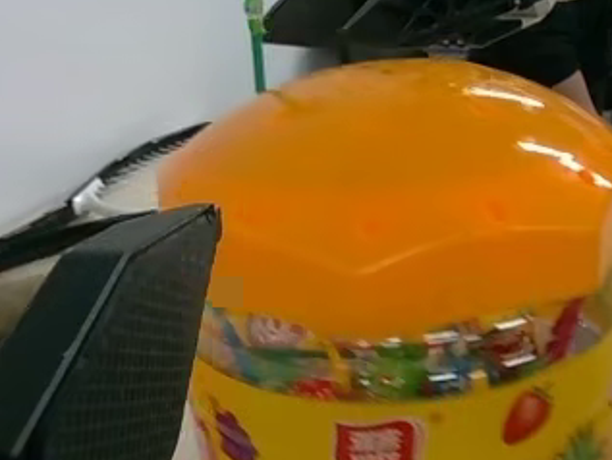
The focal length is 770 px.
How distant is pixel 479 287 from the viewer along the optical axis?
0.501 feet

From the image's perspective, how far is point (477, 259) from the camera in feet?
0.494

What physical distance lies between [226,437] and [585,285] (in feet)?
0.304

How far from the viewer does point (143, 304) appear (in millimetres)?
80

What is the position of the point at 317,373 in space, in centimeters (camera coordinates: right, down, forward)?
(0.3, 3.1, 16.7)

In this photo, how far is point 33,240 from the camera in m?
0.669

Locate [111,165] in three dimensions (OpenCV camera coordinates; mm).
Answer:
(-200, -69, 836)

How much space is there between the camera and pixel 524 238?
0.497 ft

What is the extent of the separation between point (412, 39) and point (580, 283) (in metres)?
0.159

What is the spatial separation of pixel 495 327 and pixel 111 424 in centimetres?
10.1

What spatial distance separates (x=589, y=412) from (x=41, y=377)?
0.478 feet

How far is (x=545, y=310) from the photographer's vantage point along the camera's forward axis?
159 millimetres

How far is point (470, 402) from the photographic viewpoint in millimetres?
162

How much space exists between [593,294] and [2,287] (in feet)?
1.535

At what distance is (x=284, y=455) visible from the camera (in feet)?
0.585

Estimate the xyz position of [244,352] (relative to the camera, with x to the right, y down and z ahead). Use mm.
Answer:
(-13, 27, 177)

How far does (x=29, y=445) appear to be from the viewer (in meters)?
0.062
